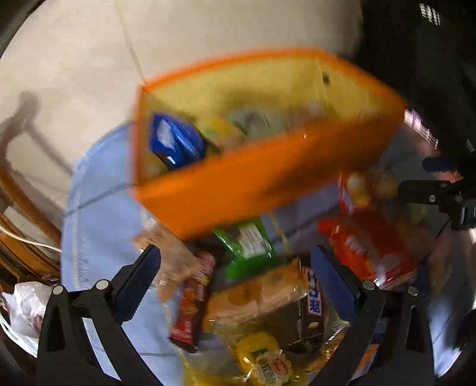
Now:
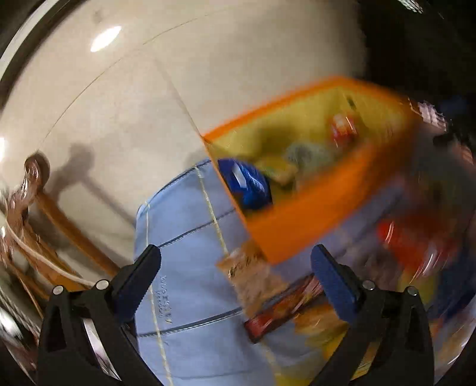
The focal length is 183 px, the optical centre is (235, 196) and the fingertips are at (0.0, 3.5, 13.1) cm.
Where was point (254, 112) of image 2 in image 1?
[206, 65]
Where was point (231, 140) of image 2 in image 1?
[173, 93]
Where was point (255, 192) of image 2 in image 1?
[185, 155]
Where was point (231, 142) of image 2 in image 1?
[173, 95]
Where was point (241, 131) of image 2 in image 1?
[186, 84]
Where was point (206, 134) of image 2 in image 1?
[146, 83]
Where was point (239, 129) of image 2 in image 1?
[184, 81]
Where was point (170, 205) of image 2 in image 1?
[105, 159]
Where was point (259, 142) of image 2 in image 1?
[208, 101]
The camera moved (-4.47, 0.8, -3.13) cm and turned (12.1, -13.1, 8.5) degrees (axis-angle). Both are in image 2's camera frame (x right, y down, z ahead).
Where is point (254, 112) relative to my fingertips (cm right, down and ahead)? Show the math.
Match in image 1: (206, 65)
Lens distortion: too large to triangulate
Depth ≈ 29.4 cm
Right of the camera ≈ 3.2 cm
Down from the camera ≈ -14.7 cm
Offset = (right, down, depth) - fingertips = (3.2, -14.7, 29.4) - (0.0, 3.5, 13.1) = (3.2, -18.2, 16.3) cm
Is that point where the fingertips would close? no
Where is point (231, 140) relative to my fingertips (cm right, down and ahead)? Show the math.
Match in image 1: (173, 93)
Lens distortion: too large to triangulate
Depth ≈ 31.0 cm
Right of the camera ≈ -0.7 cm
Down from the camera ≈ -9.8 cm
Offset = (right, down, depth) - fingertips = (-0.7, -9.8, 31.0) - (0.0, 3.5, 13.1) = (-0.7, -13.3, 17.9) cm
Is that point where the fingertips would close? no
